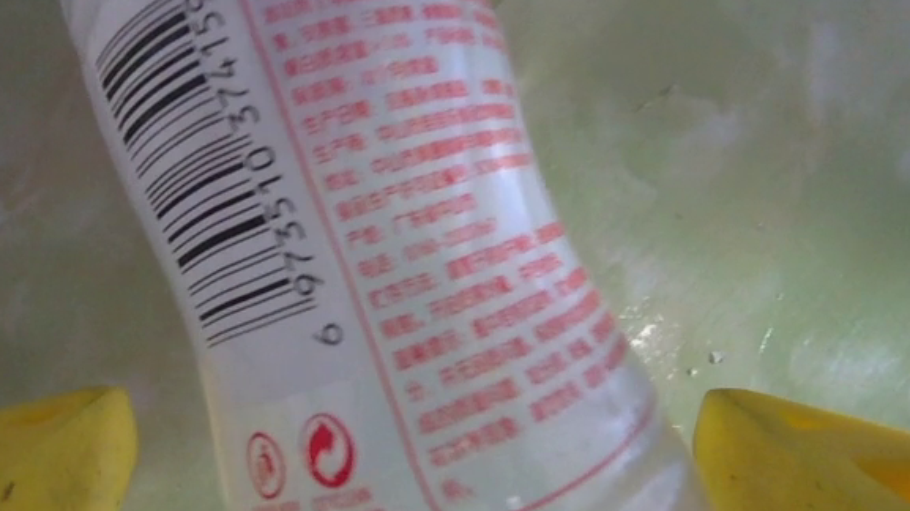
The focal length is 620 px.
Straight-line distance, gripper fingertips to the bottle? A rough figure will do.
4 centimeters
